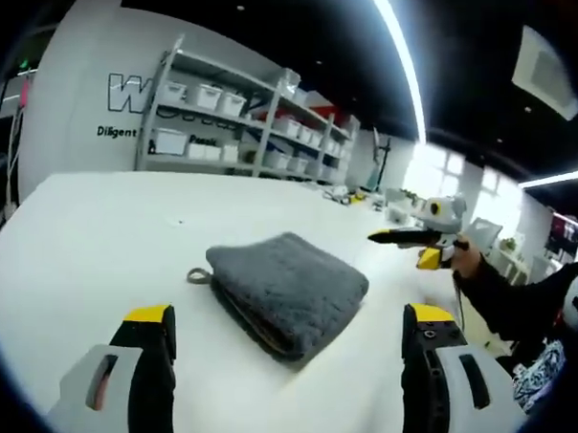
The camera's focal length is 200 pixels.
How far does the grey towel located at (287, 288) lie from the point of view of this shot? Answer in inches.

I'd estimate 8.4 inches.

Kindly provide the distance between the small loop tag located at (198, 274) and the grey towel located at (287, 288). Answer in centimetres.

About 13.7 centimetres.

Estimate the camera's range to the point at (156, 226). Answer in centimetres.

35.1 centimetres.

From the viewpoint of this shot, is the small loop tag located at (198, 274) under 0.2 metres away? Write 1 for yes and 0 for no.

0

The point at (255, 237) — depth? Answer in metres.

Depth: 0.439 metres.

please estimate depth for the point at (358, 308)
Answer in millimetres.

The depth is 284 millimetres.

